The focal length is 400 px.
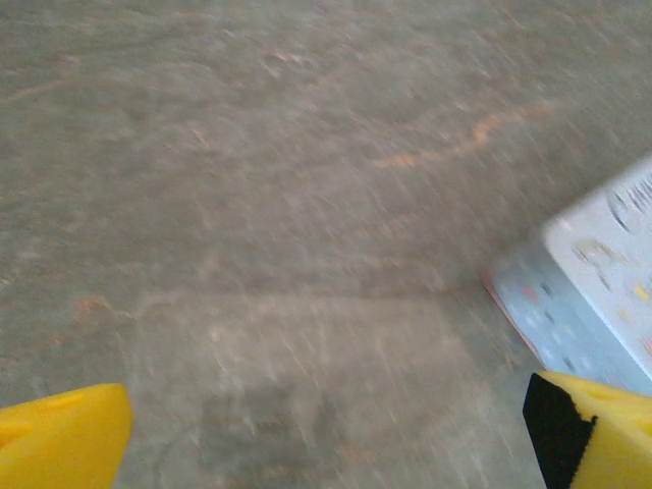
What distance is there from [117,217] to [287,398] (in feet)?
0.54

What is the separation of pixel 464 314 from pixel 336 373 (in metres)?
0.10

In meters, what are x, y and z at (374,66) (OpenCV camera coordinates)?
(0.046, -0.153, 0.342)

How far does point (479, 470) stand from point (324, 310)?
133mm

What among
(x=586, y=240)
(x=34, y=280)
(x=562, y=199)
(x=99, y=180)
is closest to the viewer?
(x=586, y=240)

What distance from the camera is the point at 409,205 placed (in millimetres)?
298

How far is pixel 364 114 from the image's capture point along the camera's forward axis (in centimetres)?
32.3

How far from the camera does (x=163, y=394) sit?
0.23 meters

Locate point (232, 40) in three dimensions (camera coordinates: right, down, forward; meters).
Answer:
(-0.074, -0.172, 0.334)

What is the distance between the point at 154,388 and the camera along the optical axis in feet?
0.77

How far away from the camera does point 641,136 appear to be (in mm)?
352

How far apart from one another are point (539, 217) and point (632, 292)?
0.11 metres

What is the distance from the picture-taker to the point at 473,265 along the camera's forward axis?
28.6cm

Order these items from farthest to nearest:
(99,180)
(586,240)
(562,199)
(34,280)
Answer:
(562,199)
(99,180)
(34,280)
(586,240)

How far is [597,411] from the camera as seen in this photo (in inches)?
2.81

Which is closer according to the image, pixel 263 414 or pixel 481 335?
pixel 263 414

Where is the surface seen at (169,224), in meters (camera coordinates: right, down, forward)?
(-0.102, -0.014, 0.270)

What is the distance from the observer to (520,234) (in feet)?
0.99

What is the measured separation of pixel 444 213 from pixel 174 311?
20.1cm

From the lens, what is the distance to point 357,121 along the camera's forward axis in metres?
0.32

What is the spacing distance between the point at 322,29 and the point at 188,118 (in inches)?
5.80

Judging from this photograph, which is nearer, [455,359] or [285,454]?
[285,454]
